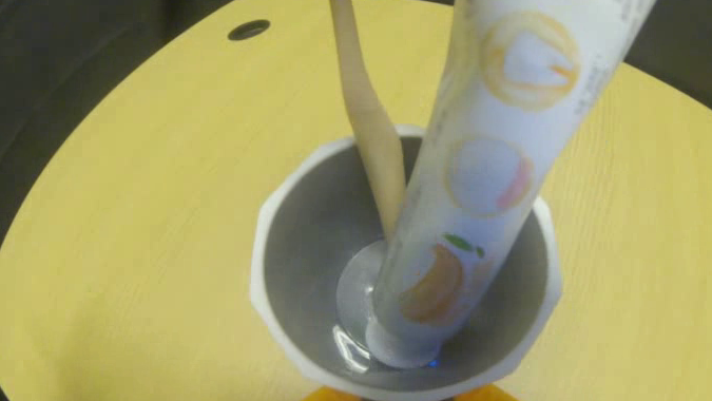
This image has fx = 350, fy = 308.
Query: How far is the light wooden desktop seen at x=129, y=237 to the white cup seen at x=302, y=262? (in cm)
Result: 20.2 cm
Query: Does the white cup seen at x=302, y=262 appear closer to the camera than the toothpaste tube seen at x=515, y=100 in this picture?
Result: No
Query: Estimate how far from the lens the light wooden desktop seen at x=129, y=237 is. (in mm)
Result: 223 mm
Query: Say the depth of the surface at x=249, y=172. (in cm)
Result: 23.7 cm
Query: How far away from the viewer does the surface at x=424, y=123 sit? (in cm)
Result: 24.3 cm
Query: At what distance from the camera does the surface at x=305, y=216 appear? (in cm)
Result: 10.1 cm
